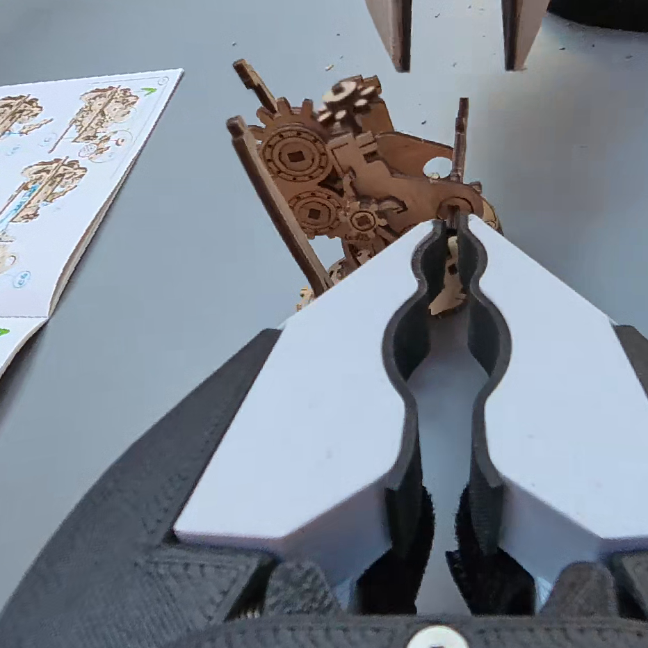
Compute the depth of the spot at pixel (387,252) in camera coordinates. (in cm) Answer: 12 cm.
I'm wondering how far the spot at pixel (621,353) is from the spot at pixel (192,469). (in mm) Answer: 64 mm.
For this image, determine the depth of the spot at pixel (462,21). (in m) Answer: 0.27 m.
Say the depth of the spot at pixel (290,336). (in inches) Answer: 4 in.
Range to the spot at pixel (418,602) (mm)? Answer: 153 mm.
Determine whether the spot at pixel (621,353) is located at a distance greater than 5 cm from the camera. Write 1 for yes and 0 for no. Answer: 1
